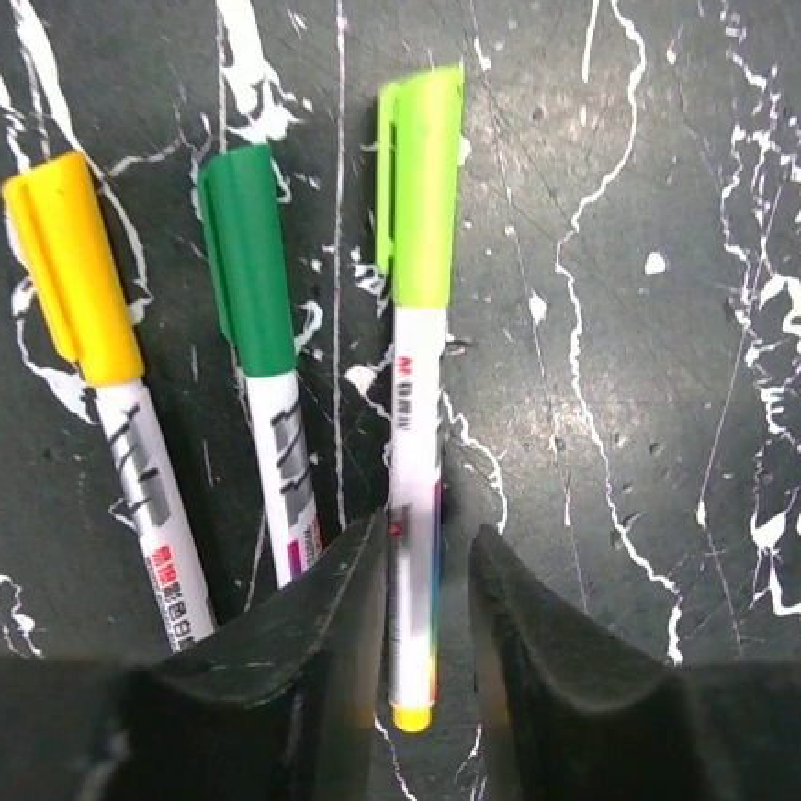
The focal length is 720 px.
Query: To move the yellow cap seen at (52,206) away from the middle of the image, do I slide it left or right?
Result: Left.
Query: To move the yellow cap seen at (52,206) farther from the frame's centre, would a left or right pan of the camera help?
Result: Right.
